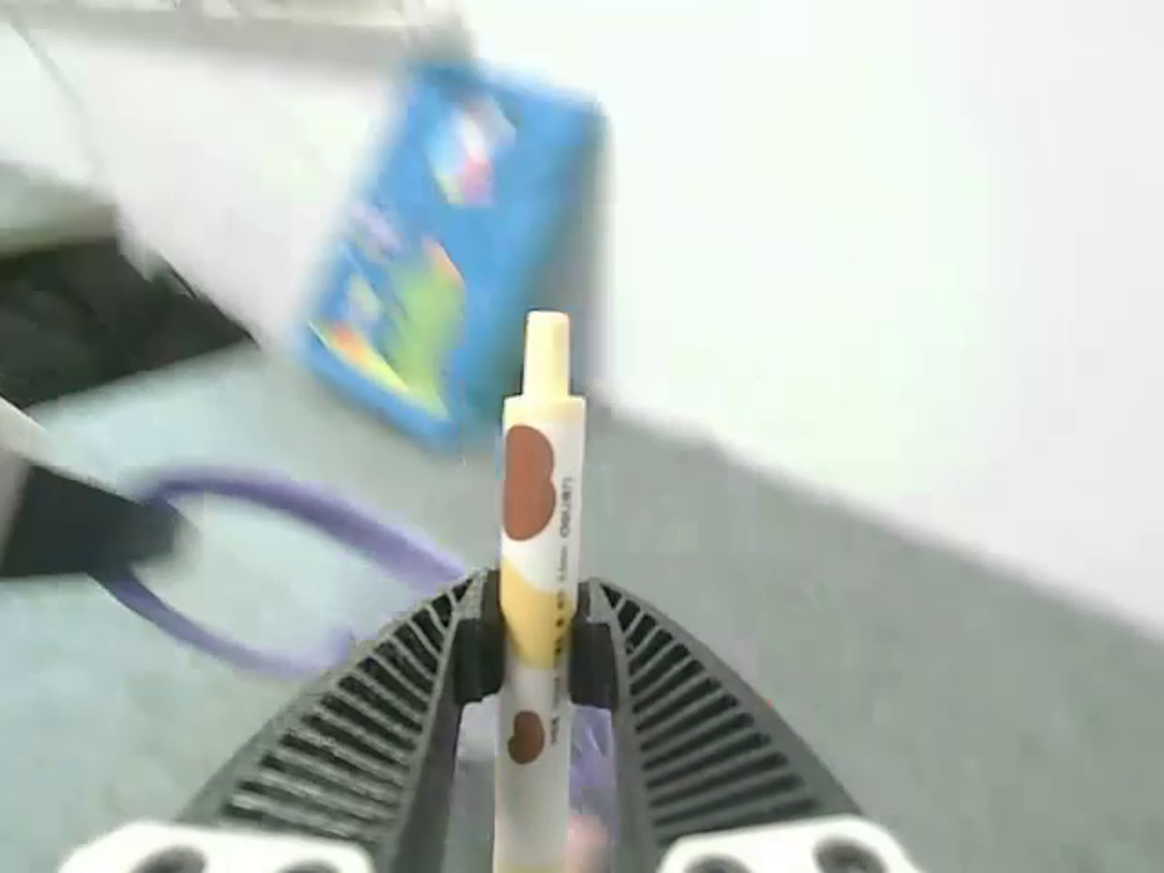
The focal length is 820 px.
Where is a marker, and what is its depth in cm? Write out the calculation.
Position in the image: (542, 417)
Endpoints: (501, 591), (578, 593)
Size in the image = sqrt((578 - 501)^2 + (593 - 591)^2) = 77 px
True size ≈ 1.1 cm
Distance from the camera = focal length * true size / size in the image = 820 * 1.1 / 77 = 11.7 cm
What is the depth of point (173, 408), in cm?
63.7
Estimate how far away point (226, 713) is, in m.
0.38
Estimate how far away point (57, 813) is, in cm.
33.1
